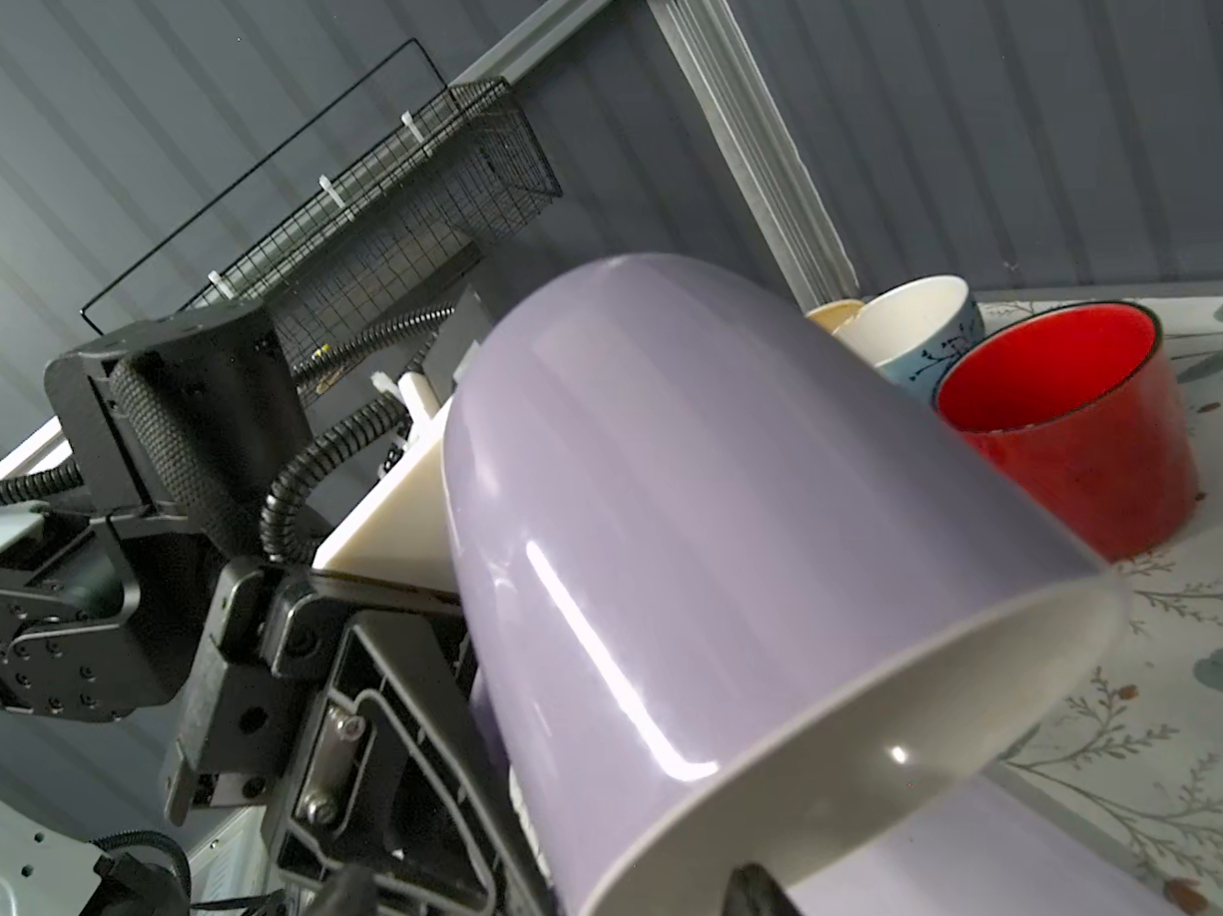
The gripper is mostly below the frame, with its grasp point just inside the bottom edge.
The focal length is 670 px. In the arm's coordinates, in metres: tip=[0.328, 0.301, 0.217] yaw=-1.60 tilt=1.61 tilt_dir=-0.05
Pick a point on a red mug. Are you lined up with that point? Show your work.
Red mug: pixel (1115, 413)
Going straight down, the gripper lands at: (544, 900)
Error right in the picture ~ 0.198 m
Error up in the picture ~ 0.199 m
Picture right, in the arm's axes = (cos(yaw), sin(yaw)) = (cos(-1.60), sin(-1.60)) = (-0.029, -1.000)
Picture up, in the arm's axes = (-sin(yaw), cos(yaw)) = (1.000, -0.029)
Move = error right * picture right + error up * picture up = 0.198 * (-0.029, -1.000) + 0.199 * (1.000, -0.029) = (0.193, -0.204) m
Target = tip + move = (0.328, 0.301) + (0.193, -0.204) = (0.521, 0.097) m
Length of the move = sqrt(0.193**2 + (-0.204)**2) = 0.281 m
Lined up (within 0.02 m)? 0.281 >= 0.02, so no
